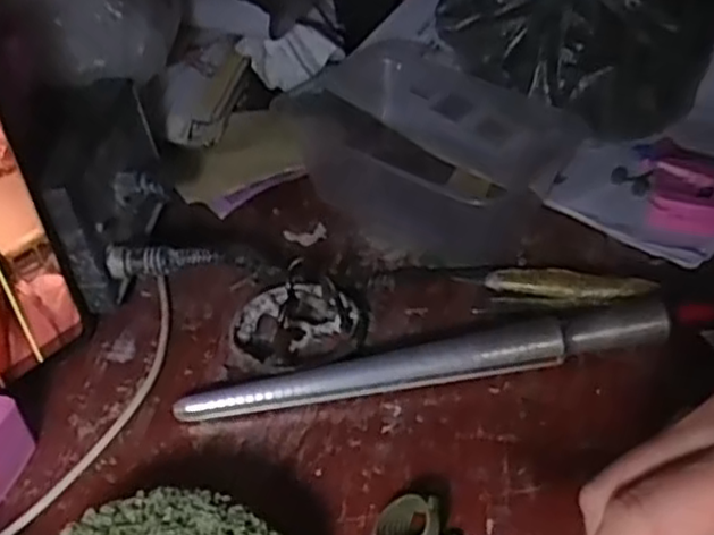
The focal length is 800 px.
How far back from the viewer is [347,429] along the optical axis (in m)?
0.377

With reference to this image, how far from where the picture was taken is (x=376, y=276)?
0.456m

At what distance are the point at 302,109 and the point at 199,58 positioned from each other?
7.7 cm

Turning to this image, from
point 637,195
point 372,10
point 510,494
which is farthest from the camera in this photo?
point 372,10

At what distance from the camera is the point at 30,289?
390mm

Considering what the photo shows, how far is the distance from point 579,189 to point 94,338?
0.307 meters

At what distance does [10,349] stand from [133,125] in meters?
0.147

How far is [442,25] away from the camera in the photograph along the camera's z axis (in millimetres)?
560

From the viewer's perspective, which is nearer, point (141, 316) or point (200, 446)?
point (200, 446)

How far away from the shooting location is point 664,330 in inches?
15.75

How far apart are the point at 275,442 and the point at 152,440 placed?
0.058 metres

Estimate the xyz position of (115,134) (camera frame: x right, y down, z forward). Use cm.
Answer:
(-13.1, -7.2, 44.4)

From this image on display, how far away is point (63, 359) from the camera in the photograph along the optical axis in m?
0.418

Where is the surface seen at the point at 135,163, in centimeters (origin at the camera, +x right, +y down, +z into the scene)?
(-12.7, -5.9, 46.8)

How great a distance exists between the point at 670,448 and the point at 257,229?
31.4 cm

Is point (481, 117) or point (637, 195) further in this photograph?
point (481, 117)

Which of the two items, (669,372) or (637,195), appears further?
(637,195)

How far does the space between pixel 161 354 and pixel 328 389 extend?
9.5 centimetres

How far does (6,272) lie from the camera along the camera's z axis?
376 mm

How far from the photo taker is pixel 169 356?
16.46 inches

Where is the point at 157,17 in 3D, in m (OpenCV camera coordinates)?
(-0.113, -0.141, 0.470)

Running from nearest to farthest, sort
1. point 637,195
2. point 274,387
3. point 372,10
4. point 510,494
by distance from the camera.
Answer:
point 510,494, point 274,387, point 637,195, point 372,10

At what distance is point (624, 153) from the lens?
1.793 ft
